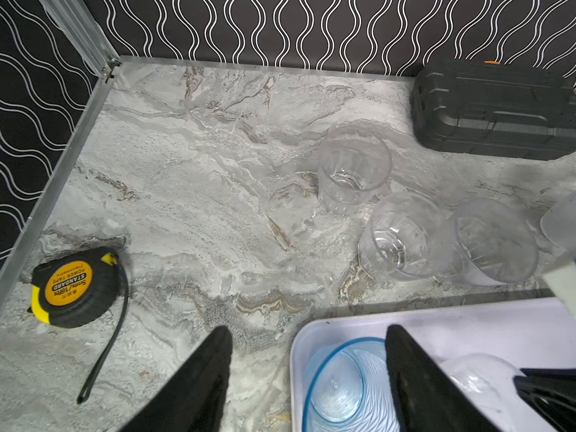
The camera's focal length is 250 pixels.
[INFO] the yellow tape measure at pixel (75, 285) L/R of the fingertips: left
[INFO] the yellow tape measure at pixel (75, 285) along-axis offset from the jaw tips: 0.123 m
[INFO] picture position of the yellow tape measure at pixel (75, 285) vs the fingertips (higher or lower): higher
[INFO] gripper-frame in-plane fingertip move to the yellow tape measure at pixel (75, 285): left 0.233 m, then down 0.097 m
